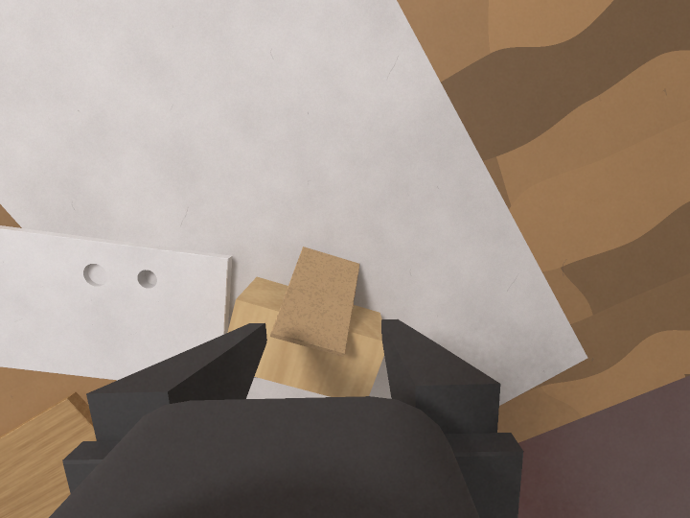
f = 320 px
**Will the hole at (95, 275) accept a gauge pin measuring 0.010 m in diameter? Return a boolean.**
true

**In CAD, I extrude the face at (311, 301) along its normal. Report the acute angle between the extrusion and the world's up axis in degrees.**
about 59°

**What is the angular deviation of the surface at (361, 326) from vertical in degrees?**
about 0°

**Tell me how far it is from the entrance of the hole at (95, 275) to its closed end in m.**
about 0.004 m

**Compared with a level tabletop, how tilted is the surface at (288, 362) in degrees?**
about 0°

